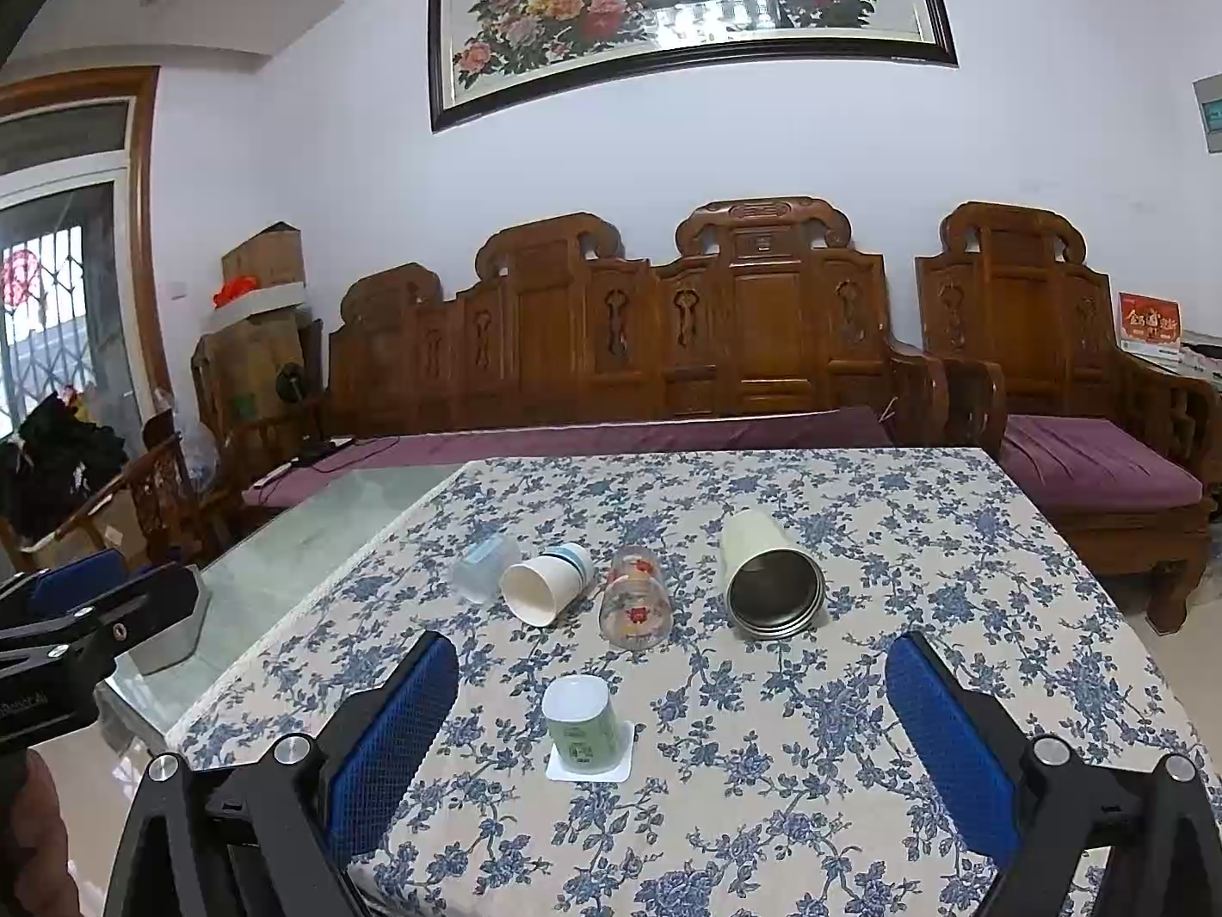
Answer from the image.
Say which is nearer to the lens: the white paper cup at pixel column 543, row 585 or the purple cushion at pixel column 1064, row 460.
The white paper cup.
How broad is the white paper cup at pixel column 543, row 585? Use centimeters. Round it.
Around 6 cm.
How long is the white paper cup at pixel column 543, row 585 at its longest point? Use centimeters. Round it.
Around 10 cm.
